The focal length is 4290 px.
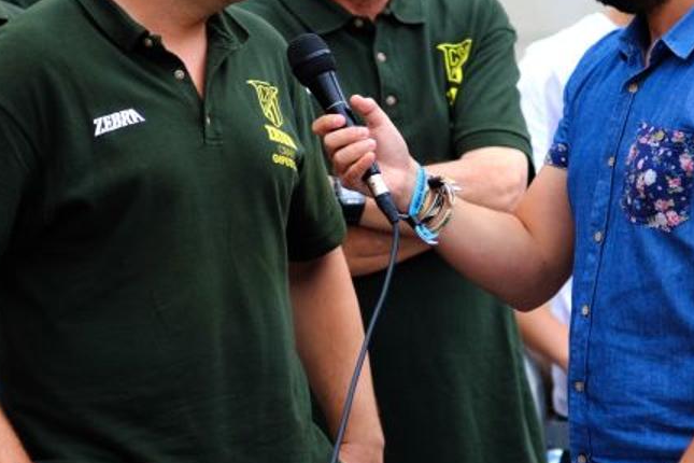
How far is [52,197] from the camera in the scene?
283 inches

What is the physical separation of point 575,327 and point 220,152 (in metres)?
0.73

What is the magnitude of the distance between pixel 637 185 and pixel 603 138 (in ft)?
0.98

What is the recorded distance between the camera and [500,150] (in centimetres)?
947

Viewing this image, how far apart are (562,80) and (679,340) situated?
13.5ft

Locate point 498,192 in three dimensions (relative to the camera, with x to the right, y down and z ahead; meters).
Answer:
(0.33, -0.09, 9.30)

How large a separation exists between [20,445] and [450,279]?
7.61 feet

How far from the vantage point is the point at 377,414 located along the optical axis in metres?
8.55

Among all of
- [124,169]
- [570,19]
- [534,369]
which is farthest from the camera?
[570,19]

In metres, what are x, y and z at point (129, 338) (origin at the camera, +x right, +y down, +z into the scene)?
(-0.36, 0.18, 7.19)

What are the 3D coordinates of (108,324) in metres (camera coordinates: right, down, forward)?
(-0.40, 0.16, 7.19)

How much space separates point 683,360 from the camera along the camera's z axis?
7.28 meters

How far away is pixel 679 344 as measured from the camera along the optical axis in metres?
7.28

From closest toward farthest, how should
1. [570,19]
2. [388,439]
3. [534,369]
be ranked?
[388,439], [534,369], [570,19]

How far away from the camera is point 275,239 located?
7534 millimetres

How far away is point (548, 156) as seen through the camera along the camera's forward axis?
8212 mm

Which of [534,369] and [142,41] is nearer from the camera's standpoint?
[142,41]

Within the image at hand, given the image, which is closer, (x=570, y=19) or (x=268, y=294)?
(x=268, y=294)

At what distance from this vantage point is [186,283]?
723 centimetres

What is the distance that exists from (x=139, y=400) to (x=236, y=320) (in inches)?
9.9

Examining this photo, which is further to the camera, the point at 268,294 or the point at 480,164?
the point at 480,164

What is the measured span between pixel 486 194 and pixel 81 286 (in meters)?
2.17

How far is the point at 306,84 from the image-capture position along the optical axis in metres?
7.66
